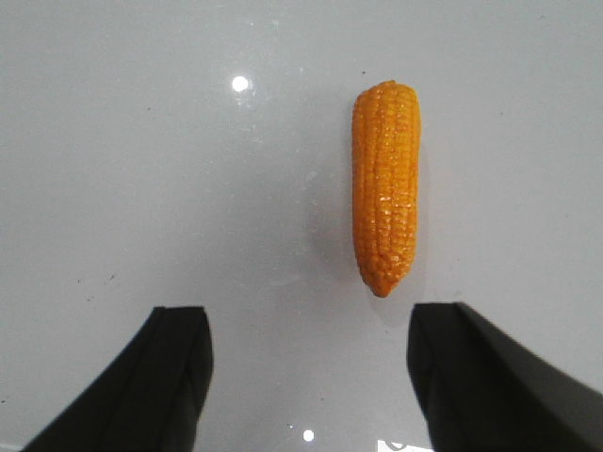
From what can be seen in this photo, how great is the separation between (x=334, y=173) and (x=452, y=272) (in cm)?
10.3

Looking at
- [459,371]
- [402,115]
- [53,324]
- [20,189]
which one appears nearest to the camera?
[459,371]

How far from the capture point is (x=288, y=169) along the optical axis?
330 mm

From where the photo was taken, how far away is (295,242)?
31.6cm

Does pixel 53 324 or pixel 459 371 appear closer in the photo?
pixel 459 371

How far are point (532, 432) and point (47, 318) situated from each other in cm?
32.2

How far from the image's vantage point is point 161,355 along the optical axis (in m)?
0.09

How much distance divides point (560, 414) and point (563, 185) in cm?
28.1

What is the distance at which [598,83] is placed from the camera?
1.071ft

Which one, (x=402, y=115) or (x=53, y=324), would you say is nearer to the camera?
(x=402, y=115)

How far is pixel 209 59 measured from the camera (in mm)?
357

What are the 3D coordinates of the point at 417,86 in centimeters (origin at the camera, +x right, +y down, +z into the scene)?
(8.6, -9.3, 33.7)

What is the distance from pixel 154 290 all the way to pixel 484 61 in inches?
11.16

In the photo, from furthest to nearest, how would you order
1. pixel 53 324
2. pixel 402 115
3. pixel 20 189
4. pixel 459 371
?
pixel 20 189
pixel 53 324
pixel 402 115
pixel 459 371

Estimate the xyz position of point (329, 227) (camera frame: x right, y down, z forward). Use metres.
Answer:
(0.021, 0.008, 0.317)

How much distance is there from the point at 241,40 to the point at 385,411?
0.28 meters

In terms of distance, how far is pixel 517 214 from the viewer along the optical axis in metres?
0.31

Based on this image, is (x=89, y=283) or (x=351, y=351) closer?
(x=351, y=351)

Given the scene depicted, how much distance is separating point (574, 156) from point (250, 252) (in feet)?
0.75

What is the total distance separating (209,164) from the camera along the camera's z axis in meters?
0.34

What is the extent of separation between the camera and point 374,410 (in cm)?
28.6

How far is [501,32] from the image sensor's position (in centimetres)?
34.2

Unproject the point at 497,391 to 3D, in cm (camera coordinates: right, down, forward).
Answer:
(3.5, 3.1, 8.4)
